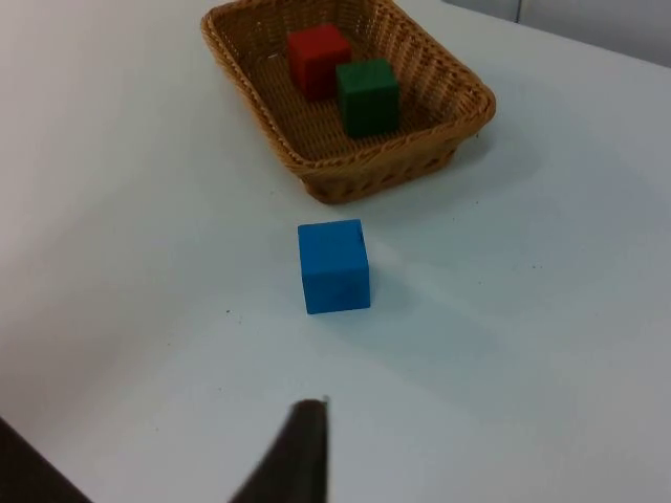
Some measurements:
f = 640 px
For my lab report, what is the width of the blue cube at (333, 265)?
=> 4.8 cm
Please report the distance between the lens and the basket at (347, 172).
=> 50.6 cm
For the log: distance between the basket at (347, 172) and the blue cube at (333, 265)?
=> 9.3 cm
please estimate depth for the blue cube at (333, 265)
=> 45.2 cm
